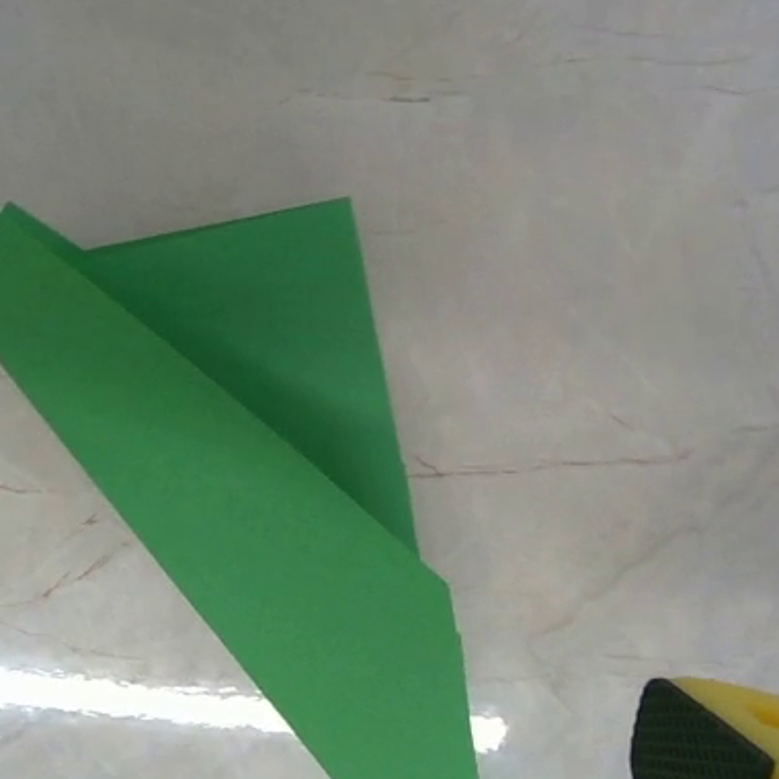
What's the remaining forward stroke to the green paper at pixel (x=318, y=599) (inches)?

2.7 in

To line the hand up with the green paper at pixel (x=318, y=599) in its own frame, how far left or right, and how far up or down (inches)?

right: 0.3 in, then down: 1.5 in

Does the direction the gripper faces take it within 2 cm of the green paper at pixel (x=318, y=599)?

nope

